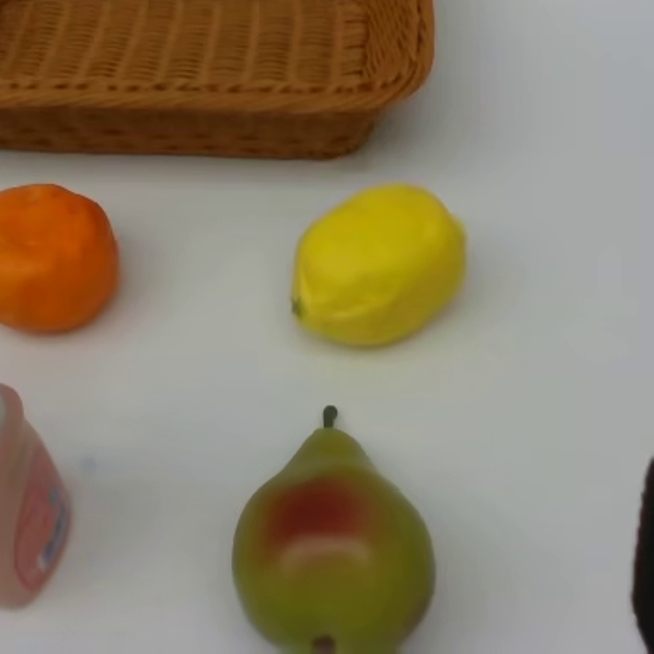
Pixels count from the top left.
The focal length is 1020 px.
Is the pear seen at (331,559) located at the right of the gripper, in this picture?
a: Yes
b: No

a: Yes

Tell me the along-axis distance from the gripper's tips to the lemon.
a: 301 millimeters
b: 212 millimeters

a: 301 millimeters

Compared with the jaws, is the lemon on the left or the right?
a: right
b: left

a: right

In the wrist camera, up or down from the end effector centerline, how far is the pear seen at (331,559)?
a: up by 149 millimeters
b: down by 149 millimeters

b: down by 149 millimeters

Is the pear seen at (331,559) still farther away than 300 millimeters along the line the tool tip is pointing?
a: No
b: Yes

a: No

